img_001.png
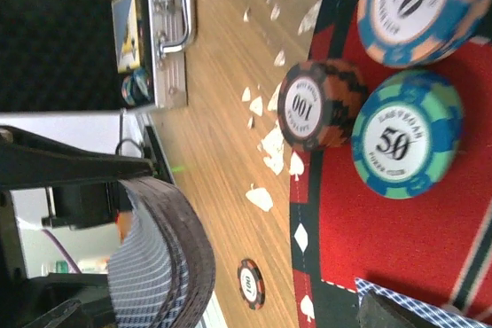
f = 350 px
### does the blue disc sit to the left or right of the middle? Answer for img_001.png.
Right

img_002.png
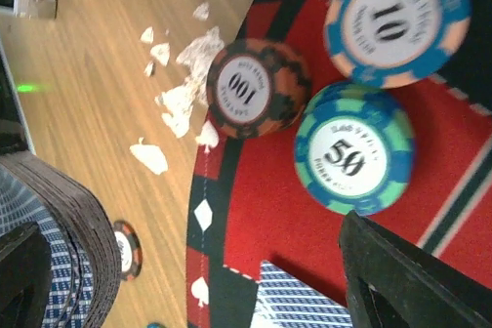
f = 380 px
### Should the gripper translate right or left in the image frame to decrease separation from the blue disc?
Right

